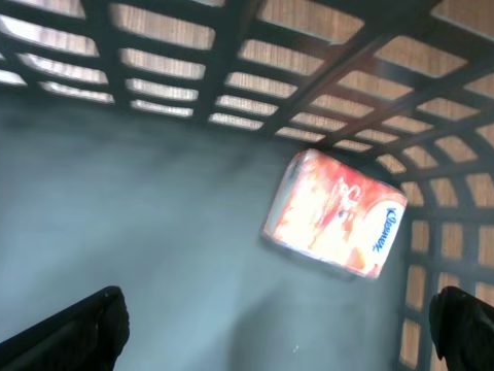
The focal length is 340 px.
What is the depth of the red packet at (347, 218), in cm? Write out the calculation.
Physical size ≈ 7.4 cm
Endpoints: (279, 189), (393, 238)
Size in pixels = sqrt((393 - 279)^2 + (238 - 189)^2) = 124 px
Depth = focal length * physical size / size in pixels = 340 * 7.4 / 124 = 20.3 cm
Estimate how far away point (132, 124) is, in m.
0.175
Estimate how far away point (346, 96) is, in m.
0.126
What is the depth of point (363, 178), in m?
0.193
